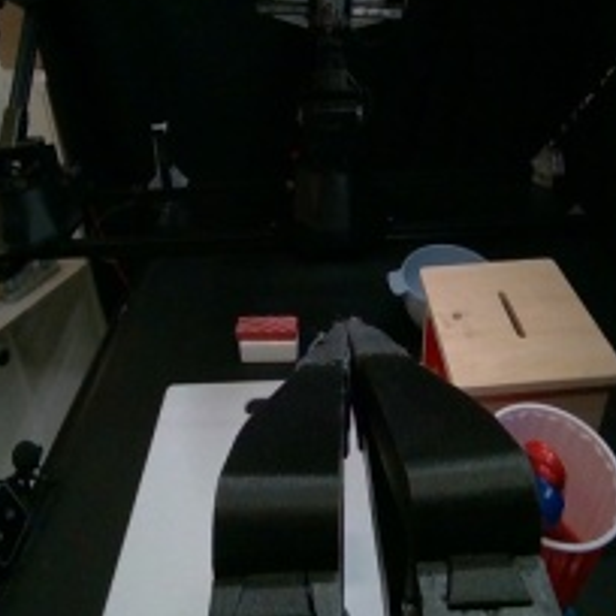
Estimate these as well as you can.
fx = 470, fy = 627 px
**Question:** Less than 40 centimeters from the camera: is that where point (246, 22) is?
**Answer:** no

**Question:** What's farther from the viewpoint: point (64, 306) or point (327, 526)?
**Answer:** point (64, 306)

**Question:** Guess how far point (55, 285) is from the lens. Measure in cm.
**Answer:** approximately 105.4 centimeters

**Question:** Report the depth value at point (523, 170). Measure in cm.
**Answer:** approximately 95.6 centimeters

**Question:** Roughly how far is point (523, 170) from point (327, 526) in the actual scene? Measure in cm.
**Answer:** approximately 102.0 centimeters

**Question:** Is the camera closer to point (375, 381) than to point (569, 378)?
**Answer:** yes

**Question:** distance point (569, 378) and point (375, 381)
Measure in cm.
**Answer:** approximately 36.5 centimeters

